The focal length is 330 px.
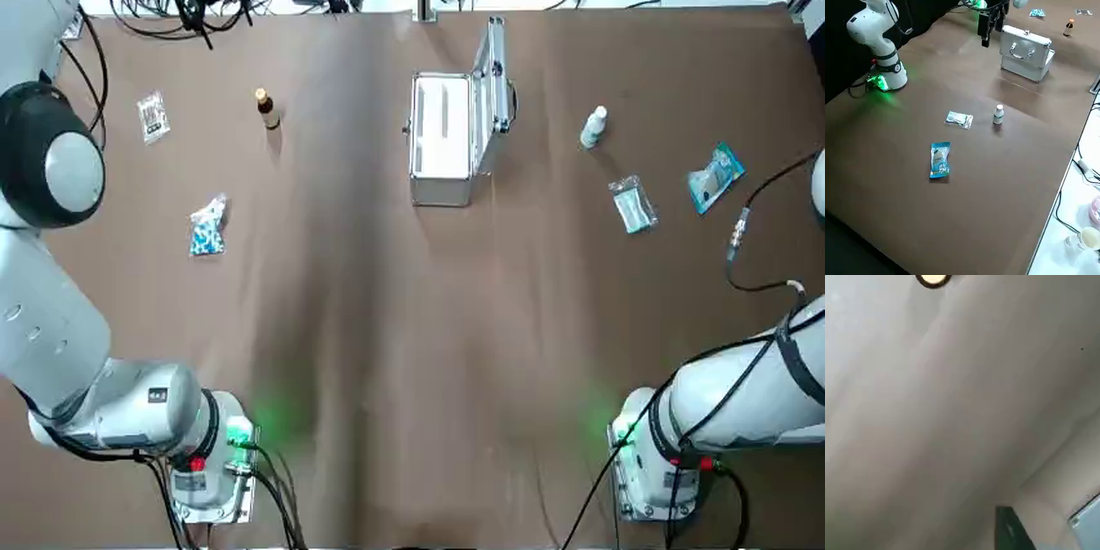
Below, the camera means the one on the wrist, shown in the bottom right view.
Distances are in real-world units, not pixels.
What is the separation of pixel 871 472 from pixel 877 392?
0.149 meters

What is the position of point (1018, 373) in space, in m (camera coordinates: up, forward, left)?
(0.058, 0.497, -0.079)

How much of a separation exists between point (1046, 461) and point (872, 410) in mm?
296

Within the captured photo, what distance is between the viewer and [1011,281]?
1.450 ft

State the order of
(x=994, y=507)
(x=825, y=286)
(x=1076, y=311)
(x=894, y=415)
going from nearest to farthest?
(x=825, y=286) < (x=1076, y=311) < (x=894, y=415) < (x=994, y=507)

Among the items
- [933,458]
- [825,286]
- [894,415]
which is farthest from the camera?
[933,458]

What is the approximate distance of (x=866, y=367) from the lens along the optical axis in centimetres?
47.4

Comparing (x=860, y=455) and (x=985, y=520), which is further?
(x=985, y=520)

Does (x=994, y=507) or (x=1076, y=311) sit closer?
(x=1076, y=311)

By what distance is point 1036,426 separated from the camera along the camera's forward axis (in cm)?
53.7

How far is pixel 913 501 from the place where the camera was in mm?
584

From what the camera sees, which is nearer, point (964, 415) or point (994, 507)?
point (964, 415)

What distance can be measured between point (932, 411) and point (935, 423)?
0.83 inches

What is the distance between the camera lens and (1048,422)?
535 millimetres

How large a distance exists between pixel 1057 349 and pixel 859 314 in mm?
283

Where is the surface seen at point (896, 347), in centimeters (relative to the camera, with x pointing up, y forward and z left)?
(9.4, 46.6, 9.6)

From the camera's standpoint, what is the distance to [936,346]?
1.543ft

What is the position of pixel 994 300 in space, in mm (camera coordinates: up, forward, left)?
(152, 451, -42)

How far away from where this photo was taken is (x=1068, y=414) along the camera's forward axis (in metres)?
0.532

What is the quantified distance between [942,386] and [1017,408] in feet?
0.390

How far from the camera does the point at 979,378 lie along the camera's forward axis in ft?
1.629

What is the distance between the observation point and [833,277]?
418 mm

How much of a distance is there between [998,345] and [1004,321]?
0.112ft
